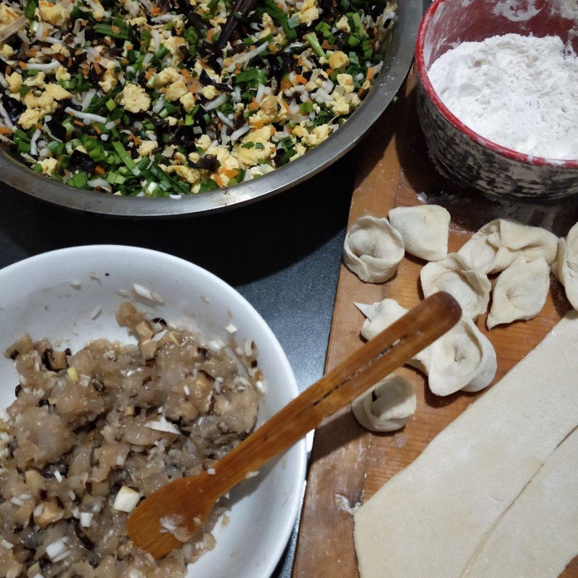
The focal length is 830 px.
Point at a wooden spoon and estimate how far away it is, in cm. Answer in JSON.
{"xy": [290, 424], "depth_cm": 39.8}
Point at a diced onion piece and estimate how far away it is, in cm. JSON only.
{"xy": [162, 426], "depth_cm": 44.3}
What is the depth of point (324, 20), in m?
0.569
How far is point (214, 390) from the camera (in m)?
0.446
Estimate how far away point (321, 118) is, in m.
0.534
